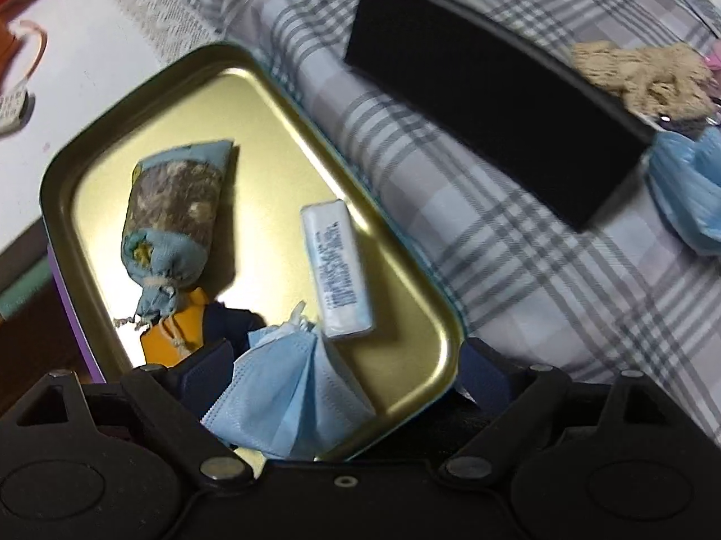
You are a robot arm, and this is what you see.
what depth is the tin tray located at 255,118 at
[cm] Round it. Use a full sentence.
Looking through the camera, the tin tray located at 255,118 is about 29 cm away.
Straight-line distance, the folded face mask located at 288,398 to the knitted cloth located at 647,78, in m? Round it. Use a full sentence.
In the real scene, the folded face mask located at 288,398 and the knitted cloth located at 647,78 are separated by 0.26 m, point to point.
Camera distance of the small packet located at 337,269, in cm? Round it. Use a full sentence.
The small packet located at 337,269 lies at roughly 22 cm from the camera.
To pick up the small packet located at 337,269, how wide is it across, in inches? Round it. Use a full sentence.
To fit around the small packet located at 337,269, the fingers should spread 1 in.
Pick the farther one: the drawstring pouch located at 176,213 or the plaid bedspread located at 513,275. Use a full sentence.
Of the drawstring pouch located at 176,213 and the plaid bedspread located at 513,275, the camera is farther from the drawstring pouch.
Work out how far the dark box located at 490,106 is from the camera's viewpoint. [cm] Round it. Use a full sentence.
The dark box located at 490,106 is at a depth of 18 cm.
